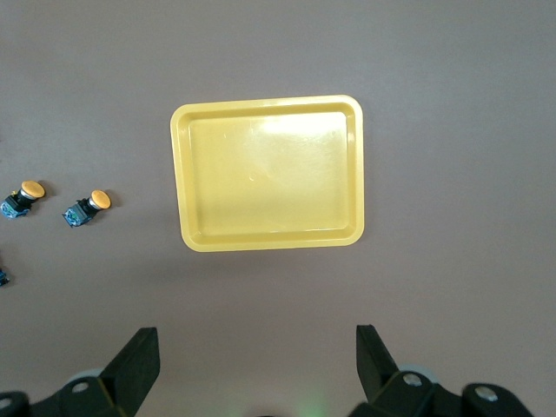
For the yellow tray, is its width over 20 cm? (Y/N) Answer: Y
